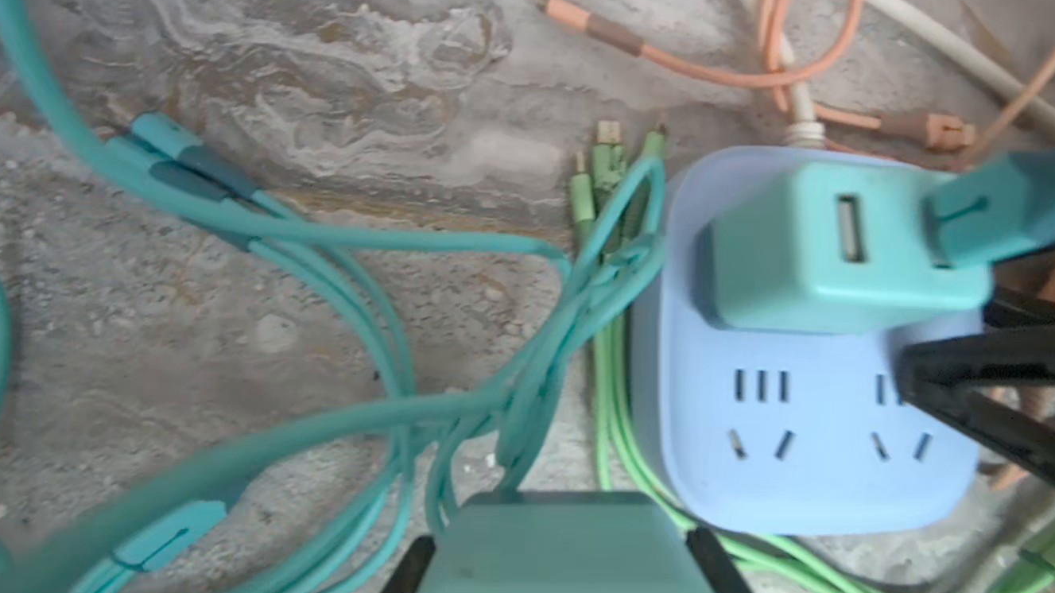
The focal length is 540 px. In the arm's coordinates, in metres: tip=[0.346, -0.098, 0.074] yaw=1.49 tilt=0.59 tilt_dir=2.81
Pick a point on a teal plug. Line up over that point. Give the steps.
Teal plug: pixel (822, 250)
Going straight down, the gripper lands at: (558, 560)
Error right in the picture ≈ 0.047 m
Error up in the picture ≈ 0.051 m
Picture right, in the arm's axes = (cos(yaw), sin(yaw)) = (cos(1.49), sin(1.49)) = (0.081, 0.997)
Picture up, in the arm's axes = (-sin(yaw), cos(yaw)) = (-0.997, 0.081)
Move = error right × picture right + error up × picture up = 0.047 × (0.081, 0.997) + 0.051 × (-0.997, 0.081) = (-0.047, 0.051) m
Target = tip + move = (0.346, -0.098) + (-0.047, 0.051) = (0.299, -0.047) m
Length of the move = √((-0.047)² + 0.051²) = 0.069 m
Lined up before the move (within 0.02 m)? 0.069 ≥ 0.02, so no
